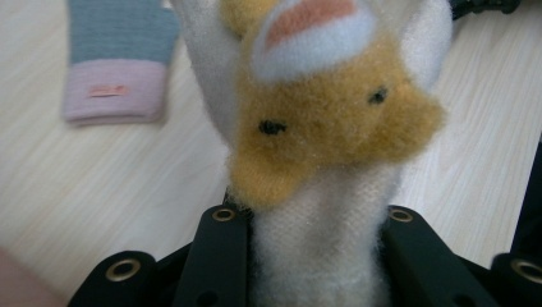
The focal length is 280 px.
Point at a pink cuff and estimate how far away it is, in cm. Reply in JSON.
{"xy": [115, 87], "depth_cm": 22.7}
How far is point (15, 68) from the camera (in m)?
0.245
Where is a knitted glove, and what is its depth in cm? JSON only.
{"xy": [123, 30], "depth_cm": 25.2}
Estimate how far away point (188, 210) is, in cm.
21.4
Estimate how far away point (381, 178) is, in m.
0.070
